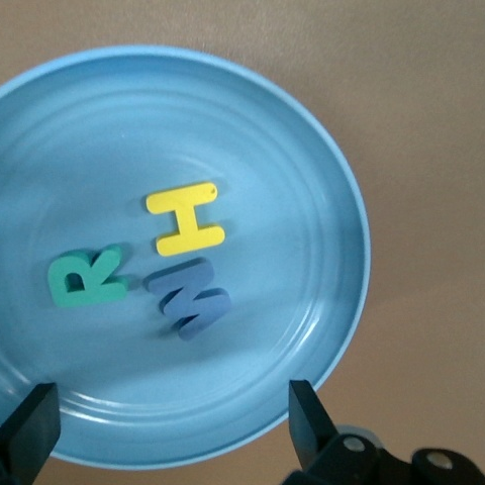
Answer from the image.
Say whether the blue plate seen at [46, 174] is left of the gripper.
Yes

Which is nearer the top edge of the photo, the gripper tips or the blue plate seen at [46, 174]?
The blue plate seen at [46, 174]

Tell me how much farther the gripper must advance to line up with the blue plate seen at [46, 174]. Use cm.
1.4 cm

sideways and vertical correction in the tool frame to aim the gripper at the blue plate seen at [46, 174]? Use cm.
Left by 5.5 cm; up by 8.9 cm

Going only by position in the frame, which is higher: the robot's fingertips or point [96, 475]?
The robot's fingertips

